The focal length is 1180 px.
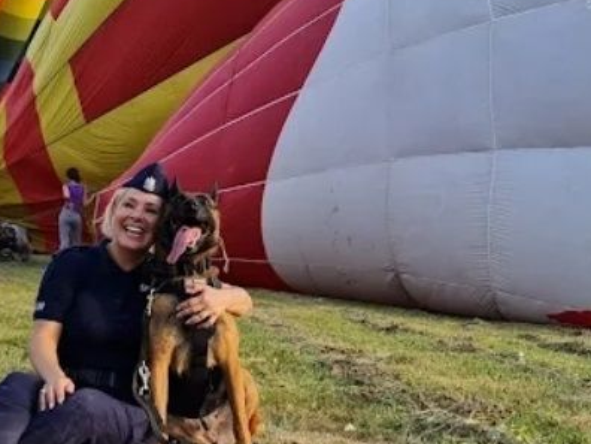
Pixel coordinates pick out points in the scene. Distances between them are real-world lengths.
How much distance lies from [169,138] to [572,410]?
6447 millimetres

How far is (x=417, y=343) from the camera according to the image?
20.5 ft

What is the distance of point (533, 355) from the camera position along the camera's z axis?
599 centimetres

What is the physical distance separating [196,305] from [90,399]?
0.36 metres

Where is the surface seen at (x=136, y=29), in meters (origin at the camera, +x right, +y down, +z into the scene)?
(-1.62, -1.96, 11.94)

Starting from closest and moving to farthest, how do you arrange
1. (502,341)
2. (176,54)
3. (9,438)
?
1. (9,438)
2. (502,341)
3. (176,54)

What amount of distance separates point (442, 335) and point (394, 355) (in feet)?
3.40

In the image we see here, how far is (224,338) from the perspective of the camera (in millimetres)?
3057

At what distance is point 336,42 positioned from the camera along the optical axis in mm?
8668

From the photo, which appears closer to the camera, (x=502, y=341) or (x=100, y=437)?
(x=100, y=437)

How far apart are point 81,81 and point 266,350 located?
7.72 meters

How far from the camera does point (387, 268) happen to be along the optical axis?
8.20 m

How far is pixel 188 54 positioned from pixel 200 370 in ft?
28.3

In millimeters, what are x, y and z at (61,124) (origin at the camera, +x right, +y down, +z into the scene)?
(-2578, -1070, 12904)

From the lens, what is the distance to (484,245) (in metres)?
7.57

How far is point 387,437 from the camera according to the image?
12.0 feet

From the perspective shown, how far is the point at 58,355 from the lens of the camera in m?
3.14

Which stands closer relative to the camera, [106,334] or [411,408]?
[106,334]

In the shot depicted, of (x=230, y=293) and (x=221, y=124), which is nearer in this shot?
(x=230, y=293)

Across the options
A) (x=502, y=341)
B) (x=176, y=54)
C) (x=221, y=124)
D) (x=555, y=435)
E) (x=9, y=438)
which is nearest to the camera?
(x=9, y=438)

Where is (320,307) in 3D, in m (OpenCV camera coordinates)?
(0.17, 0.59, 8.13)

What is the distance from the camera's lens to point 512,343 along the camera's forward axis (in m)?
6.43

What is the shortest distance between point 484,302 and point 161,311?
5.02 metres
